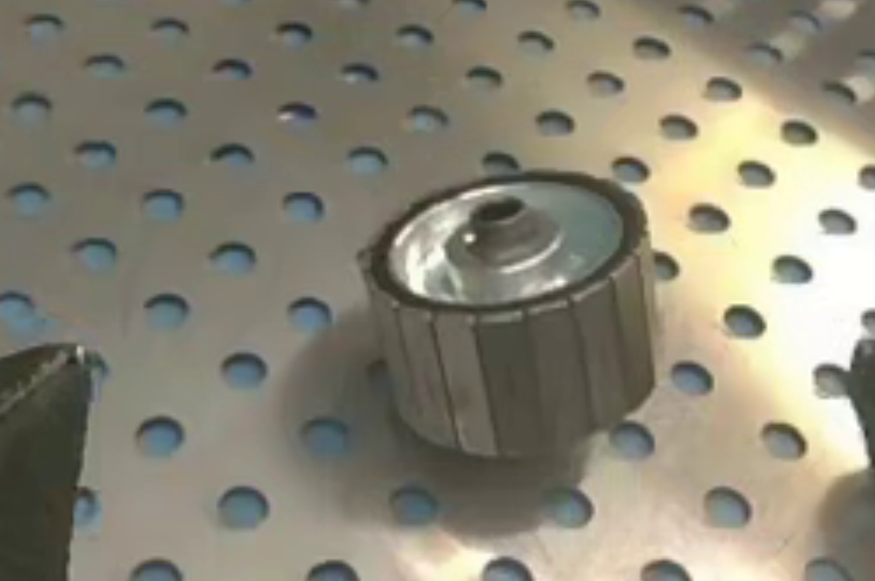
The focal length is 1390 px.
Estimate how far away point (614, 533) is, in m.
0.177
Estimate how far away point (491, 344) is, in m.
0.164
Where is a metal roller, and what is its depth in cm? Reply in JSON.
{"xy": [509, 281], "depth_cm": 16.9}
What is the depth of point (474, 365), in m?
0.166
